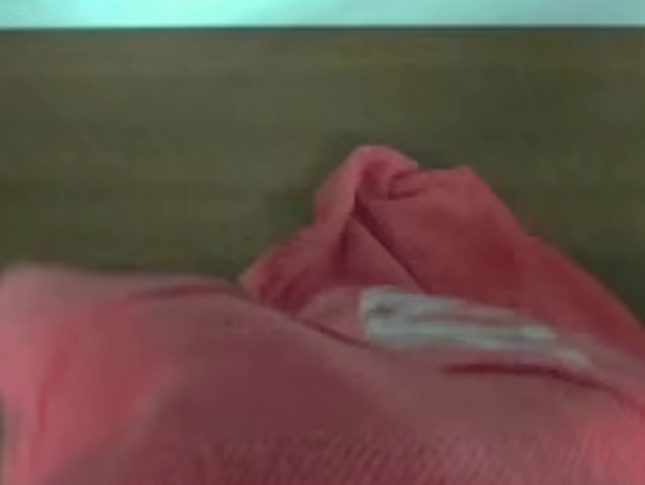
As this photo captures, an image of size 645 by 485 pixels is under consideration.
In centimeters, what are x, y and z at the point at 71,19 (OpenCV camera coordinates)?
(-14.9, -13.2, 57.9)

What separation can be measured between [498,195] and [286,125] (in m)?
0.126

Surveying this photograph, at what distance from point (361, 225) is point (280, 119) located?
8.6 centimetres

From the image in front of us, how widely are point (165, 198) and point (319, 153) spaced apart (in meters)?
0.090

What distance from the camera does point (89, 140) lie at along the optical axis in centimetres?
55.5

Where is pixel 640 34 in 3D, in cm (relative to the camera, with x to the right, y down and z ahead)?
(19.4, -12.7, 59.3)

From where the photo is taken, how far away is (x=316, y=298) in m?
0.493

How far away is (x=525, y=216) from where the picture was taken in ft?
1.785

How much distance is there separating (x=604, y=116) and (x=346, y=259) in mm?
182

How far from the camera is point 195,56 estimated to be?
22.77 inches

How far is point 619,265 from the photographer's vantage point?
53.5cm

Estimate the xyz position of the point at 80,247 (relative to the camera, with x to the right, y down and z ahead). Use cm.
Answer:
(-13.0, 0.2, 53.0)

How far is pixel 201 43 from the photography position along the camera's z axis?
0.581 m

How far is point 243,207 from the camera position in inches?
21.32

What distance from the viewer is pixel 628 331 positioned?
507mm

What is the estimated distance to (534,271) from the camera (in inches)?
20.18
